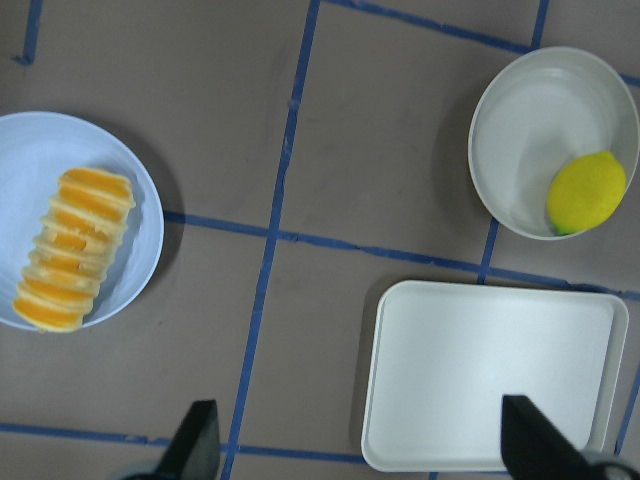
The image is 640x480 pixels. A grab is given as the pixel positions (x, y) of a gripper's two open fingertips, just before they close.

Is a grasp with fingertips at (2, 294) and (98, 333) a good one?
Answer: No

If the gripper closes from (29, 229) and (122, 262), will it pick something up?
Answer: Yes

